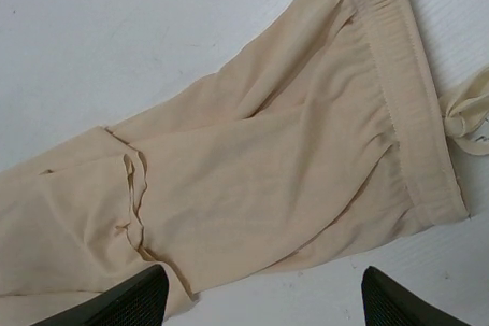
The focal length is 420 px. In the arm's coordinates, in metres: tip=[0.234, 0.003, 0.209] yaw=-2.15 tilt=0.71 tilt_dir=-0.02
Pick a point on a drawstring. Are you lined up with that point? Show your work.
Drawstring: pixel (468, 104)
Where the gripper would land, going straight down: (376, 182)
Gap right in the image ~ 0.055 m
Gap up in the image ~ 0.055 m
Image right, in the arm's axes = (cos(yaw), sin(yaw)) = (cos(-2.15), sin(-2.15)) = (-0.547, -0.837)
Image up, in the arm's axes = (-sin(yaw), cos(yaw)) = (0.837, -0.547)
Move = gap right * image right + gap up * image up = 0.055 * (-0.547, -0.837) + 0.055 * (0.837, -0.547) = (0.016, -0.076) m
Goal = tip + move = (0.234, 0.003) + (0.016, -0.076) = (0.250, -0.073) m
Distance to move = sqrt(0.016**2 + (-0.076)**2) = 0.078 m
Lined up (within 0.02 m)? 0.078 >= 0.02, so no
